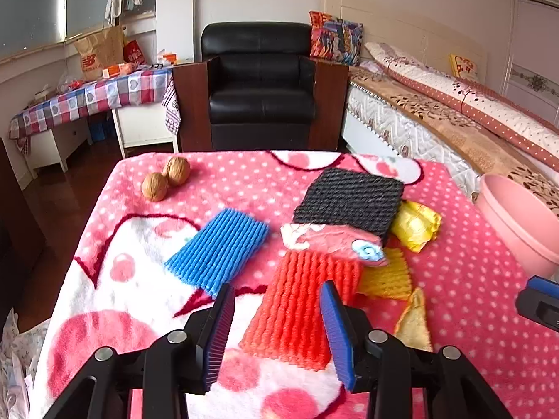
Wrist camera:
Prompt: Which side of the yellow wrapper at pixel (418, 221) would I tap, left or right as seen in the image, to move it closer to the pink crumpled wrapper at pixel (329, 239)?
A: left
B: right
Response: B

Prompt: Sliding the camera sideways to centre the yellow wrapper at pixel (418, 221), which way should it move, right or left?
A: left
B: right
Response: B

